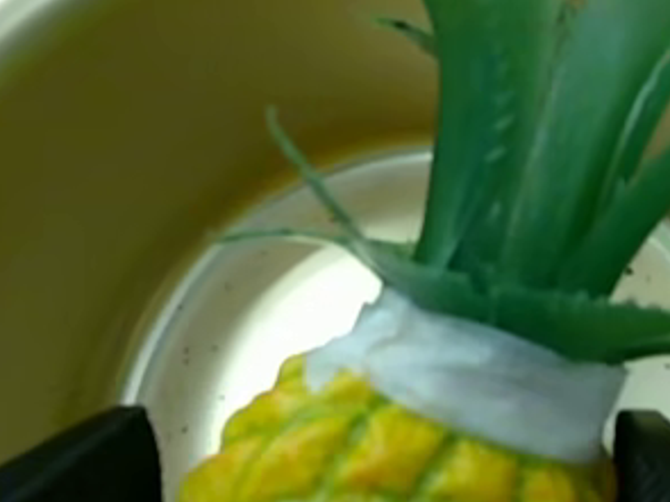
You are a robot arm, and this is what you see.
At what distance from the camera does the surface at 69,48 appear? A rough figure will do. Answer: 14 centimeters
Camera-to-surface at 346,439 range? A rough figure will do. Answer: 9 centimeters
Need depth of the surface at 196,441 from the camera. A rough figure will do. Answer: 17 centimeters
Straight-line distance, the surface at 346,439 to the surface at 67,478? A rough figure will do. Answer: 3 centimeters
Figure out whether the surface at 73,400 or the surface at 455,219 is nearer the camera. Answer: The surface at 455,219
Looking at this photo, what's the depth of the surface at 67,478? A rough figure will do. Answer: 10 centimeters
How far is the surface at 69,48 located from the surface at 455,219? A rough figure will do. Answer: 7 centimeters
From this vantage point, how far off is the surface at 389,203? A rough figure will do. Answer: 18 centimeters
